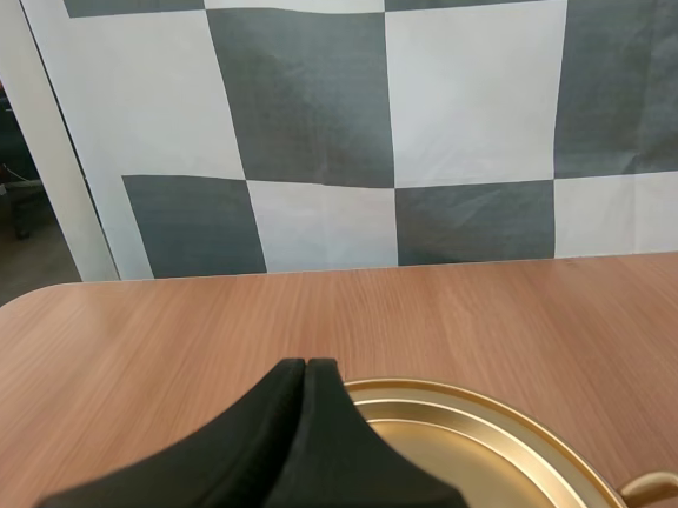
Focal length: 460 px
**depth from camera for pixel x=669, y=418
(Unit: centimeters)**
27 centimeters

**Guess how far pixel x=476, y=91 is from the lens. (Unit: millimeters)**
421 millimeters

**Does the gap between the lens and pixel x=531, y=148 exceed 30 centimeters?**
Yes

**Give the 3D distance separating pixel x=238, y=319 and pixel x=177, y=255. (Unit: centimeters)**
20 centimeters

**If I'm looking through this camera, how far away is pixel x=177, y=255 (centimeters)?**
57 centimeters

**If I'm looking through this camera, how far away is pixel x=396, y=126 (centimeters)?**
44 centimeters

